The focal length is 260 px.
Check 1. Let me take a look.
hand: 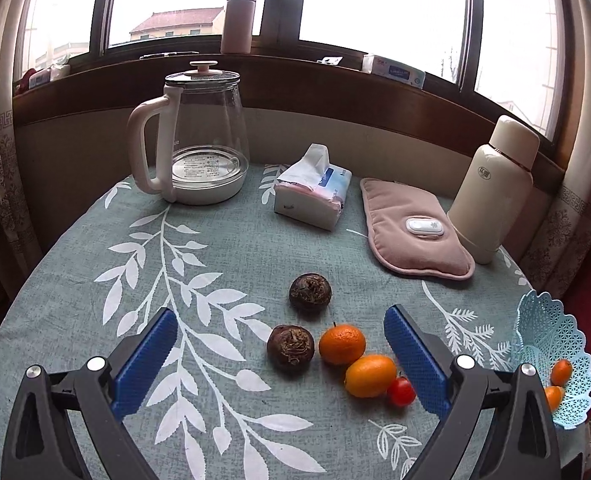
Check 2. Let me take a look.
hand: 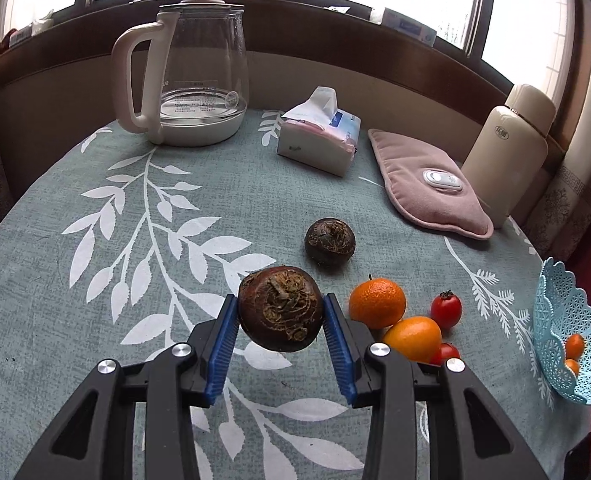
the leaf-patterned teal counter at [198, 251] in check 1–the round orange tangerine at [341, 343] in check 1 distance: 18.8 cm.
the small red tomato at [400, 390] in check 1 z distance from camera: 17.5 cm.
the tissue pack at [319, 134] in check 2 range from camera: 28.4 cm.
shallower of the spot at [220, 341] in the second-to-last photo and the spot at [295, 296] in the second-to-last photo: The spot at [220, 341] in the second-to-last photo.
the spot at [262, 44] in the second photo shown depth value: 38.0 cm.
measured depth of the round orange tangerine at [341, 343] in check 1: 19.5 cm.
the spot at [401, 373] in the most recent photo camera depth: 6.7 cm.
